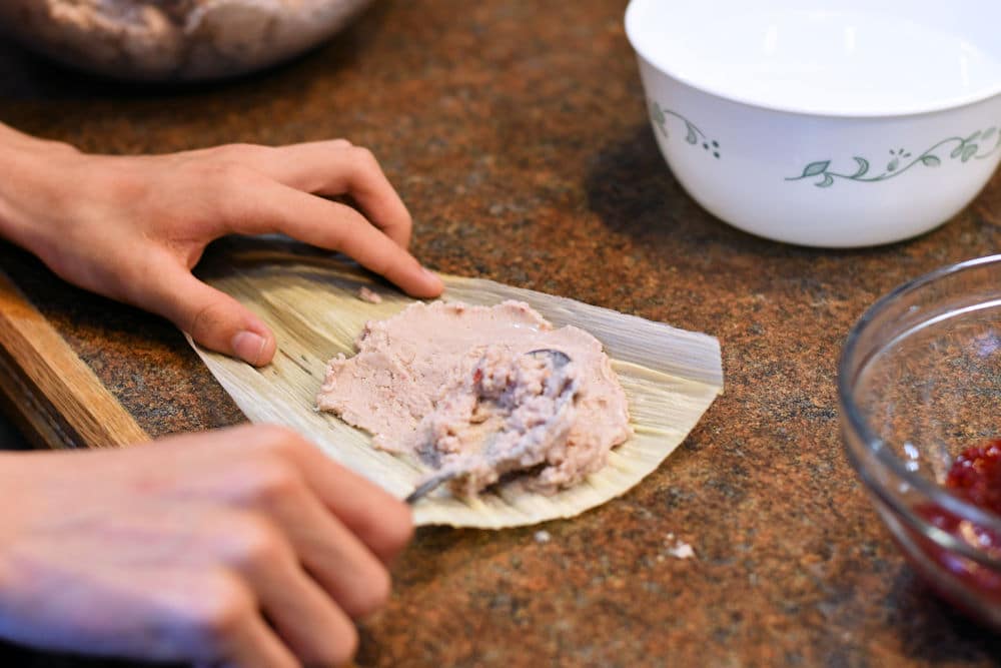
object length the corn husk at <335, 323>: 18.2 cm
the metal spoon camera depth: 48.1 cm
